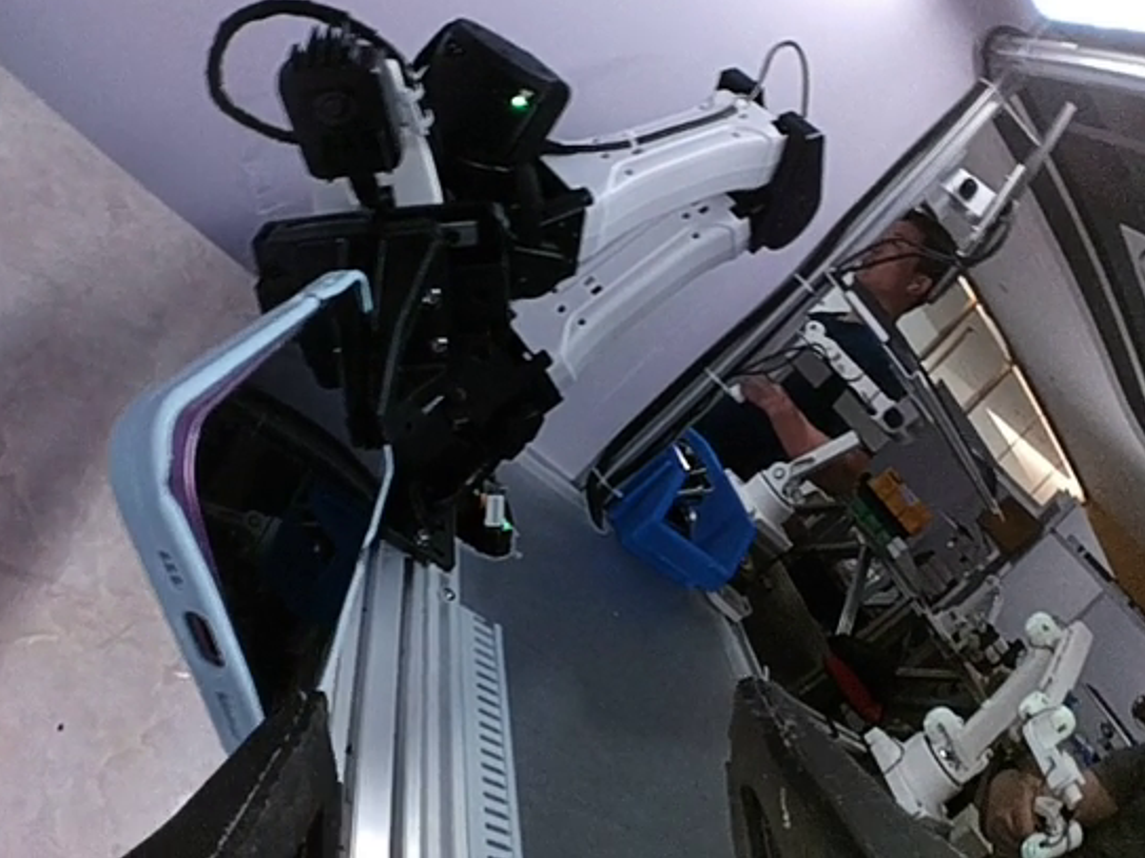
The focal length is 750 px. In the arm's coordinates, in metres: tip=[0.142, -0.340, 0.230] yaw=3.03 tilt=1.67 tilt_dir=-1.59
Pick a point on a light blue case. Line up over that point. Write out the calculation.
Light blue case: at (152, 447)
Spot straight below the gripper: below the picture
Offset right in the picture ≈ -0.063 m
Offset up in the picture ≈ 0.016 m
Picture right, in the arm's axes = (cos(yaw), sin(yaw)) = (cos(3.03), sin(3.03)) = (-0.994, 0.111)
Picture up, in the arm's axes = (-sin(yaw), cos(yaw)) = (-0.111, -0.994)
Move = offset right · picture right + offset up · picture up = -0.063 · (-0.994, 0.111) + 0.016 · (-0.111, -0.994) = (0.061, -0.023) m
Goal = tip + move = (0.142, -0.340) + (0.061, -0.023) = (0.203, -0.363) m
Distance to move = √(0.061² + (-0.023)²) = 0.065 m
Lined up to begin with (within 0.02 m)? 0.065 ≥ 0.02, so no
